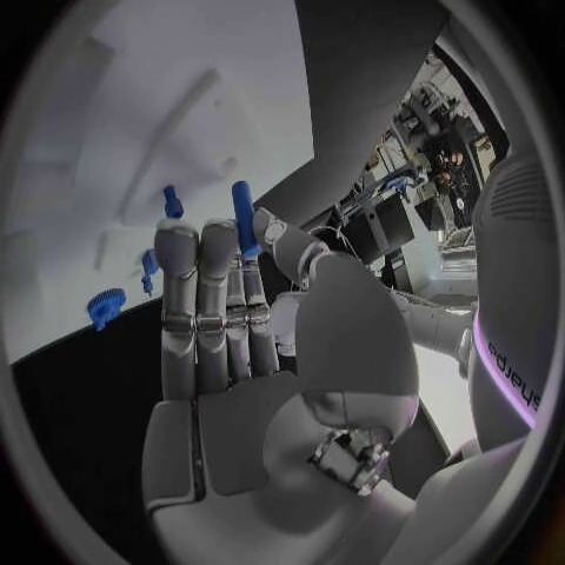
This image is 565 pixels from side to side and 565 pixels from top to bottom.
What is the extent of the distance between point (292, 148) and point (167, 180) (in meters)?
0.126

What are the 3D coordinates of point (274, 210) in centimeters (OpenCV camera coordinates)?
(-0.6, -11.4, 30.3)

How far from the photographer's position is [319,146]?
6.89 inches

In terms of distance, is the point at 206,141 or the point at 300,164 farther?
the point at 300,164

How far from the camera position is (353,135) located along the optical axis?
7.06 inches

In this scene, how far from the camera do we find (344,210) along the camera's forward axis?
1.064 m

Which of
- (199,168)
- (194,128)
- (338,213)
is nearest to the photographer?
(194,128)

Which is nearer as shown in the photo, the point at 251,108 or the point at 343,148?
the point at 251,108

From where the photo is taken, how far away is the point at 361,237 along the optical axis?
1.059 meters

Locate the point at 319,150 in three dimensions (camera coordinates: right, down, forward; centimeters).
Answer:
(5.6, -14.3, 18.2)

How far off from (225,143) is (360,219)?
3.846 ft

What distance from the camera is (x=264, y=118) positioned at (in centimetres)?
9.5

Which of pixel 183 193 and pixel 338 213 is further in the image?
pixel 338 213

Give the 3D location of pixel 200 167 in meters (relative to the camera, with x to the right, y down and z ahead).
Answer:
(-0.059, -0.070, 0.102)

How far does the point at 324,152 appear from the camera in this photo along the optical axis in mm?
192

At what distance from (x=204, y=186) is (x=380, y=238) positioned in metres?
1.160

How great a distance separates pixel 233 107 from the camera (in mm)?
75

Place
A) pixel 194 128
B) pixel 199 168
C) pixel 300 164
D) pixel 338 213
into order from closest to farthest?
pixel 194 128 < pixel 199 168 < pixel 300 164 < pixel 338 213

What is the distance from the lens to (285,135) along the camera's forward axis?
4.91 inches

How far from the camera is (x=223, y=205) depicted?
0.171 m

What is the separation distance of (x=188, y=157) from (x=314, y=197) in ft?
1.084

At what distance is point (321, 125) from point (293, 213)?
25.8 cm

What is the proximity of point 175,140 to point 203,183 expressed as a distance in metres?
0.048
